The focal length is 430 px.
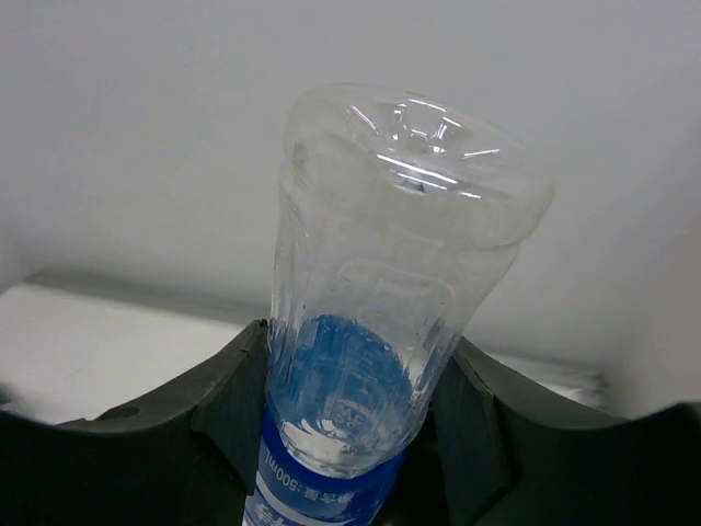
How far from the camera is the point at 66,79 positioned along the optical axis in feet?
2.138

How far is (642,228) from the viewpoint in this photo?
1.925ft

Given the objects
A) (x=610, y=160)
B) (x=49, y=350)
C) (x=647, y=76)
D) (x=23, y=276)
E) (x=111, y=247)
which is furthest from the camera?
(x=23, y=276)

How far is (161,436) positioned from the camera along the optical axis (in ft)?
0.201

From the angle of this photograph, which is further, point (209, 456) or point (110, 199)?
point (110, 199)

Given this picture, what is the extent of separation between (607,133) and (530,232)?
15.9 centimetres

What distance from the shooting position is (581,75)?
0.493 metres

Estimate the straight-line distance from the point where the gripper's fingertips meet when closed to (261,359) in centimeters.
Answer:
3.6

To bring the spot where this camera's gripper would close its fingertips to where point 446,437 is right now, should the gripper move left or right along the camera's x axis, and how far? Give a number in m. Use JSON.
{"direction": "right", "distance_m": 0.027}

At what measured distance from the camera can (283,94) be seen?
589mm

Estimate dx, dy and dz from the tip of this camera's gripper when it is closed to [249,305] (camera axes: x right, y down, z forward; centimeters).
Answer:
(-21.5, 5.2, 70.9)

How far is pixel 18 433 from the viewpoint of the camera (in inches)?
1.54

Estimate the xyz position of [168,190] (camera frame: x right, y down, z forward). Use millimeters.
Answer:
(-326, -134, 735)

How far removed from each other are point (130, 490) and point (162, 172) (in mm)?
748

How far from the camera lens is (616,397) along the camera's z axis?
0.695 metres

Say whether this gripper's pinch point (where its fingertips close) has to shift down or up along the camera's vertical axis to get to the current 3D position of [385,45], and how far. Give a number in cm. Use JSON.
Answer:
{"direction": "up", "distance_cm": 29.3}

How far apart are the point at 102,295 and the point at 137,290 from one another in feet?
0.222

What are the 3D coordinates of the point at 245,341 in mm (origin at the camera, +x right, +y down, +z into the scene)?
(-32, 20, 121)

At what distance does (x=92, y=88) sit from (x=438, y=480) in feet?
2.378

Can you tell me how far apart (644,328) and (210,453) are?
0.721 m

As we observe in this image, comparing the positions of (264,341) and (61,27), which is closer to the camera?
(264,341)

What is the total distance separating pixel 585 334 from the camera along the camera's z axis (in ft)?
2.344

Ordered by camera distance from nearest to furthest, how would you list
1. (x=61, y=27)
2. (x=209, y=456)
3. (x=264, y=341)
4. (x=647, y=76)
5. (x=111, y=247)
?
(x=209, y=456) < (x=264, y=341) < (x=647, y=76) < (x=61, y=27) < (x=111, y=247)

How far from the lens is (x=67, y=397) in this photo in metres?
0.678

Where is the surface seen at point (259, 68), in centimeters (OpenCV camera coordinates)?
(-13.3, -26.8, 57.4)

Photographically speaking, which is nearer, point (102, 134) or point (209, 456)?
point (209, 456)

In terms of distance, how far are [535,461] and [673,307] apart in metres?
0.645
